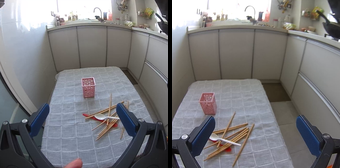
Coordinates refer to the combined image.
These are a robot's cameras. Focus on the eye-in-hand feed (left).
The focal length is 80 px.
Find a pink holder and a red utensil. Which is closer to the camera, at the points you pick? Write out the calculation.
Pink holder: at (88, 89), depth ≈ 43.1 cm
Red utensil: at (99, 120), depth ≈ 34.6 cm
Depths: 34.6 < 43.1
Answer: red utensil
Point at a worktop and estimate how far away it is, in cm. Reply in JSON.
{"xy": [73, 139], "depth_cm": 27.6}
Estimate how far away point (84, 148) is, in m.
0.241
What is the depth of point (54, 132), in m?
0.300
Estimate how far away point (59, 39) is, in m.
0.915
